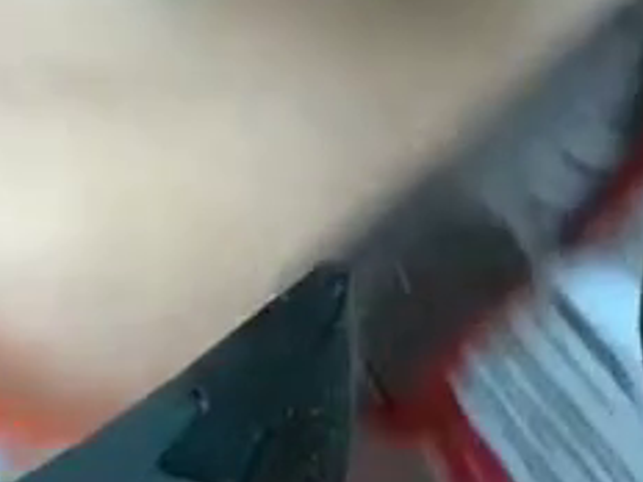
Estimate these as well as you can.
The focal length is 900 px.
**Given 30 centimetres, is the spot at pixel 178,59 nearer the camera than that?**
yep

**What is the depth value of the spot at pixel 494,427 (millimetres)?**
Somewhere near 165 millimetres.

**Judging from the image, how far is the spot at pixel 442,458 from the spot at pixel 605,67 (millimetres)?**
Roughly 96 millimetres.

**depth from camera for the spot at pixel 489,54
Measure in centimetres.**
20.8 centimetres or so.

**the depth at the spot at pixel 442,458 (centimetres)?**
The depth is 16.7 centimetres.

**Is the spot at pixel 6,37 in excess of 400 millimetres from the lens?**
nope

